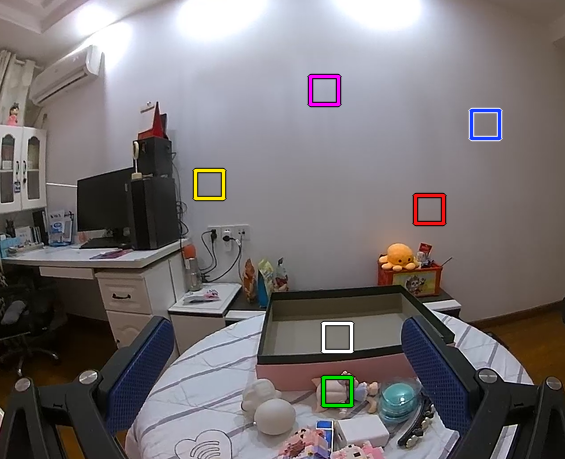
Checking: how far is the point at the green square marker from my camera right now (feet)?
Roughly 0.9 feet
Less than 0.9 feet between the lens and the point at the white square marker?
Nope
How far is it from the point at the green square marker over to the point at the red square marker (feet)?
Roughly 4.8 feet
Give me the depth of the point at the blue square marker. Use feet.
Roughly 4.4 feet
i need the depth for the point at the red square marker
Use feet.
Roughly 4.8 feet
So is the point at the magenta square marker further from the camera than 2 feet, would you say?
Yep
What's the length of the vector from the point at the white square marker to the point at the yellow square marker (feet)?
Roughly 4.3 feet
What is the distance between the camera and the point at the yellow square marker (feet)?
Roughly 5.1 feet
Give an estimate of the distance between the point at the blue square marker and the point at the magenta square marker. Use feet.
Roughly 3.6 feet
